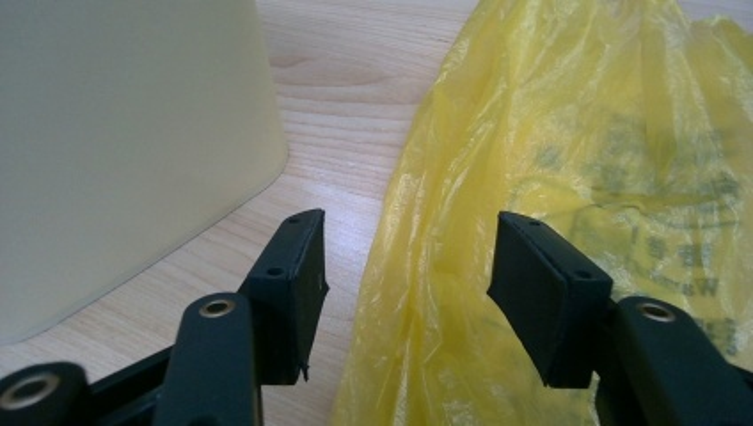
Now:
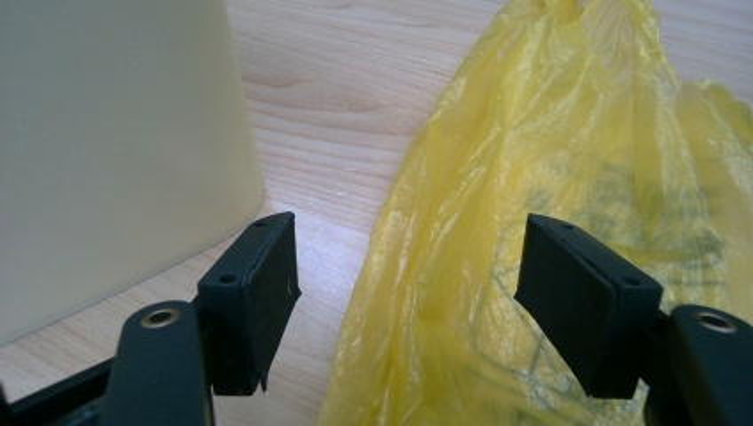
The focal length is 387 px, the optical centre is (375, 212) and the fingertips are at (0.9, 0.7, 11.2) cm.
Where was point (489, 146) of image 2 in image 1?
[496, 102]
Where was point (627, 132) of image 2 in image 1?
[637, 79]
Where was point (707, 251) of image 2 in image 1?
[723, 192]
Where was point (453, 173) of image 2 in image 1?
[461, 132]
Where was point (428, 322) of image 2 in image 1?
[444, 274]
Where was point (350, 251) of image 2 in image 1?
[364, 217]
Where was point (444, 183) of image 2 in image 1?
[453, 142]
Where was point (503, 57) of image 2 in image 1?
[506, 15]
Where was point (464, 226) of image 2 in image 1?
[474, 182]
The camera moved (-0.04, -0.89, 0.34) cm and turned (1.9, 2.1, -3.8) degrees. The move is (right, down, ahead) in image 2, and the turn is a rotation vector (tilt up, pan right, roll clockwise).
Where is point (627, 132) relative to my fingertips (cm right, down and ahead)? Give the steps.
In image 1: (637, 79)
Lens distortion: small
With the camera's turn undone = (637, 79) rotated by (-1.9, -2.1, 3.8) degrees = (622, 113)
Parallax in y = 113 − 132 = -19 px
Pixels from centre = 113 − 212 = -99 px
Depth = (focal length × move down − pixels from centre × move ahead) / parallax = (387 × (-0.89) − (-99) × 0.34) / (-19) = (-344.43 − (-33.66)) / (-19) = -310.77 / (-19) = 16.4 cm
Right of the camera = (x − centre x) × depth / focal length = (627 − 375) × 16.4 / 387 = 10.7 cm
Down from the camera = (y − centre y) × depth / focal length = (132 − 212) × 16.4 / 387 = -3.4 cm
From the fingertips = (right, down, depth) − fingertips = (10.7, -3.4, 16.4) − (0.9, 0.7, 11.2) = (9.8, -4.1, 5.2) cm
Is that point where the fingertips would close? no
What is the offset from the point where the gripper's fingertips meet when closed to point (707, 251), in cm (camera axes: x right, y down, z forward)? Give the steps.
In image 1: (723, 192)
Lens distortion: small
With the camera's turn undone = (723, 192) rotated by (-1.9, -2.1, 3.8) degrees = (698, 227)
Parallax in y = 227 − 251 = -24 px
Pixels from centre = 227 − 212 = 15 px
Depth = (focal length × move down − pixels from centre × move ahead) / parallax = (387 × (-0.89) − 15 × 0.34) / (-24) = (-344.43 − 5.1) / (-24) = -349.53 / (-24) = 14.6 cm
Right of the camera ≈ 12.7 cm
Down from the camera ≈ 1.5 cm
From the fingertips = (right, down, depth) − fingertips = (12.7, 1.5, 14.6) − (0.9, 0.7, 11.2) = (11.8, 0.8, 3.4) cm
Is that point where the fingertips would close? no
